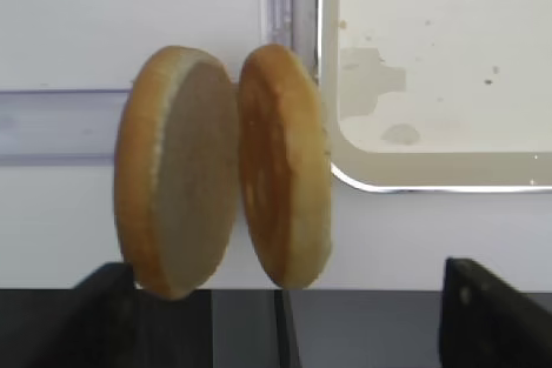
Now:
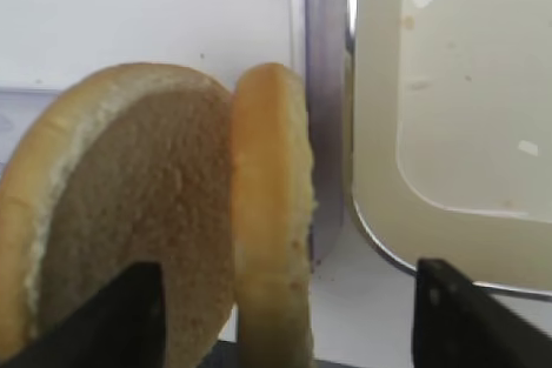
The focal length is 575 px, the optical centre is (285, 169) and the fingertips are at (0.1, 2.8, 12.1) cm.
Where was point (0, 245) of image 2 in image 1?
[136, 147]
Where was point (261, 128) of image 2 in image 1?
[289, 73]
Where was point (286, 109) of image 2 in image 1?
[298, 64]
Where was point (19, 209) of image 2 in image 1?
[146, 123]
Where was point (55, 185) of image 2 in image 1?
[166, 108]
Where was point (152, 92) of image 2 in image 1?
[200, 61]
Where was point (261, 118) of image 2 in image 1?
[286, 68]
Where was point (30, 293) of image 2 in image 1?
[153, 179]
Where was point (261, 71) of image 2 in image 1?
[270, 46]
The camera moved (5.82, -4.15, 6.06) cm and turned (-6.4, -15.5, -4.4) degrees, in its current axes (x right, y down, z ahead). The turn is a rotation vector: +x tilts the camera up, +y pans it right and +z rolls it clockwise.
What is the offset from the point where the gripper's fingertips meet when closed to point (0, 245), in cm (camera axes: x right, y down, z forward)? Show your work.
In image 1: (136, 147)
Lens distortion: small
With the camera's turn undone = (136, 147) rotated by (6.4, 15.5, 4.4) degrees = (299, 78)
Shift in x = 299 - 0 = 299 px
Pixels from centre = 299 - 285 = 14 px
Depth = (focal length × move right - pixels from centre × move ahead) / shift = (575 × 5.82 - 14 × 6.06) / 299 = (3346.5 - 84.84) / 299 = 3261.66 / 299 = 10.9 cm
Right of the camera = (x - centre x) × depth / focal length = (0 - 285) × 10.9 / 575 = -5.4 cm
Down from the camera = (y - centre y) × depth / focal length = (245 - 169) × 10.9 / 575 = 1.4 cm
From the fingertips = (right, down, depth) - fingertips = (-5.4, 1.4, 10.9) - (0.1, 2.8, 12.1) = (-5.5, -1.4, -1.2) cm
Between the fingers? no
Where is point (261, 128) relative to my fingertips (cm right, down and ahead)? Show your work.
In image 1: (289, 73)
Lens distortion: small
With the camera's turn undone = (289, 73) rotated by (6.4, 15.5, 4.4) degrees = (462, 6)
Shift in x = 462 - 261 = 201 px
Pixels from centre = 462 - 285 = 177 px
Depth = (focal length × move right - pixels from centre × move ahead) / shift = (575 × 5.82 - 177 × 6.06) / 201 = (3346.5 - 1072.62) / 201 = 2273.88 / 201 = 11.3 cm
Right of the camera = (x - centre x) × depth / focal length = (261 - 285) × 11.3 / 575 = -0.5 cm
Down from the camera = (y - centre y) × depth / focal length = (128 - 169) × 11.3 / 575 = -0.8 cm
From the fingertips = (right, down, depth) - fingertips = (-0.5, -0.8, 11.3) - (0.1, 2.8, 12.1) = (-0.6, -3.6, -0.8) cm
Between the fingers? no
